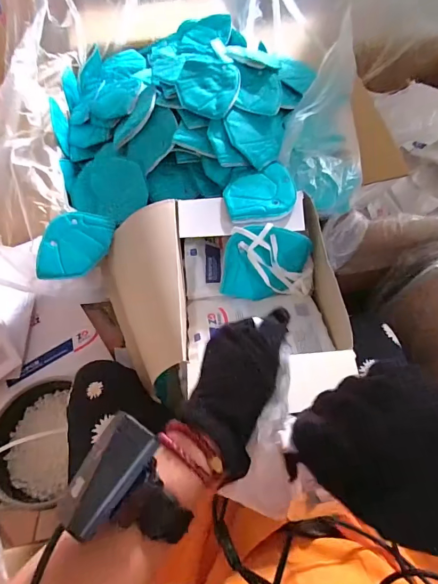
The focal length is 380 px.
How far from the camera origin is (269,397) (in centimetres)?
31.2

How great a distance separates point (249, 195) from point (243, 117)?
0.467 feet

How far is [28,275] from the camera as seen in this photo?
0.607m

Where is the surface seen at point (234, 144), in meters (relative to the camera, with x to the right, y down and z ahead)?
(0.023, -0.224, 0.575)

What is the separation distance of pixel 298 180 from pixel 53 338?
2.575ft

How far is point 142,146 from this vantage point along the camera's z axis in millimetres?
637

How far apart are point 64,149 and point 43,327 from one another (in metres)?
0.529

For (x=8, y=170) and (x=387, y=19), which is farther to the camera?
(x=387, y=19)

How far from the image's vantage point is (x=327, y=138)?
0.605m

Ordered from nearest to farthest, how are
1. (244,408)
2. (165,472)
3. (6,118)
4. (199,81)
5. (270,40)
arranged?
(165,472)
(244,408)
(199,81)
(6,118)
(270,40)

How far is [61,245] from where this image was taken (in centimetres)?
59.0

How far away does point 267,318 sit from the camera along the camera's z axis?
0.346 meters

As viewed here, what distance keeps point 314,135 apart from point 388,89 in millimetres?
421

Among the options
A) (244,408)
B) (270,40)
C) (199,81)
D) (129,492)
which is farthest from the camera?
(270,40)

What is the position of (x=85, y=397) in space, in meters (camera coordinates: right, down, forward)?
(-0.183, 0.145, 0.519)

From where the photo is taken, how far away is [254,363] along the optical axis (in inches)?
12.48

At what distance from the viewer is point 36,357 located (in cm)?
100.1

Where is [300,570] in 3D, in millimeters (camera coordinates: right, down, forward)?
(75, 257, 349)

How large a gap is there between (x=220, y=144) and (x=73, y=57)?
21.37 inches

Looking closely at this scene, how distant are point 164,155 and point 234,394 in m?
0.430

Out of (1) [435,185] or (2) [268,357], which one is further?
(1) [435,185]

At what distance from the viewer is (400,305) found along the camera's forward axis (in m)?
0.614

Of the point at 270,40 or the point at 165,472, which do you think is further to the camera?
the point at 270,40
